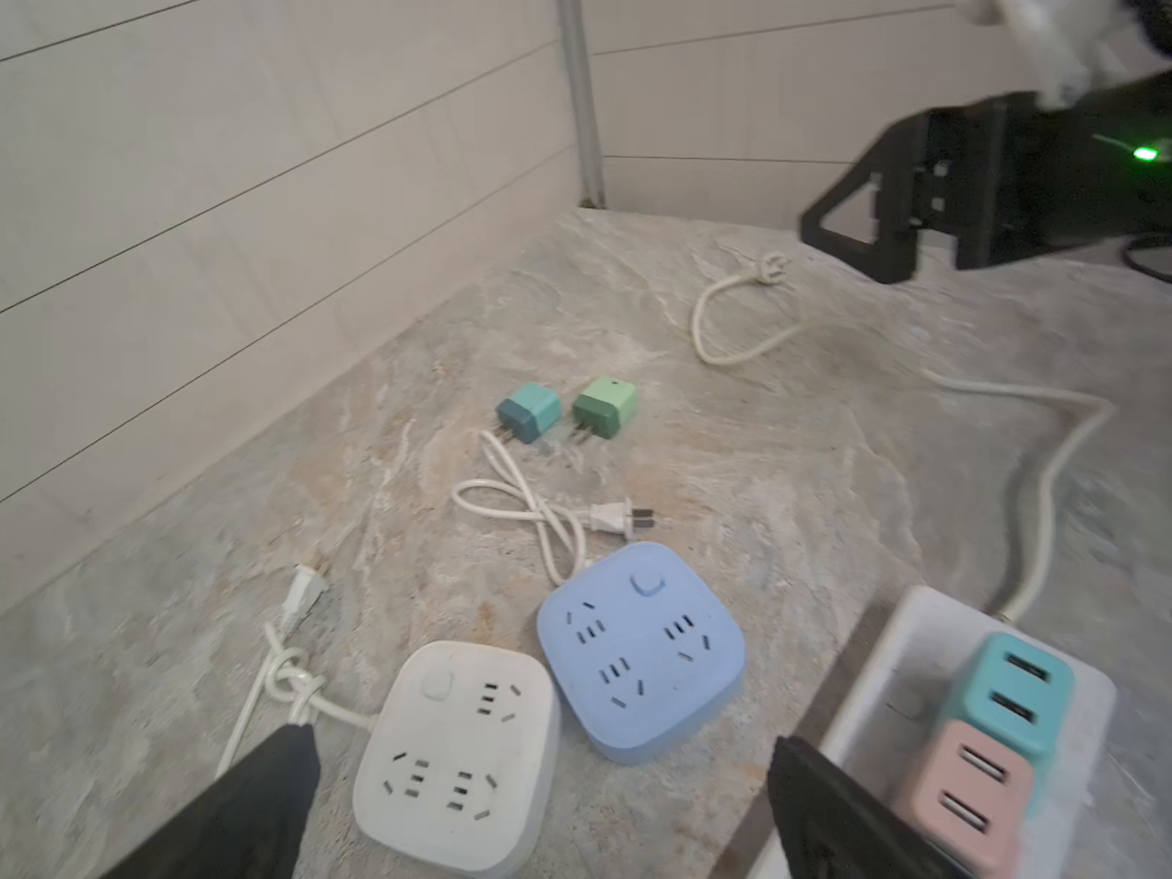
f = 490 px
Prompt: Name the side of the white socket block located at (453, 779) where the blue socket block located at (639, 633) isn't, left or right.
Response: Left

Prompt: Which way would a fan aimed from the blue socket block located at (639, 633) at the white socket block located at (453, 779) push the air, right or left as seen by the camera?
Response: Left

Prompt: If objects were handed over in order from the top of the image to the bottom, which of the blue socket block located at (639, 633) or the white socket block located at (453, 779) would be handed over first?
Response: The blue socket block

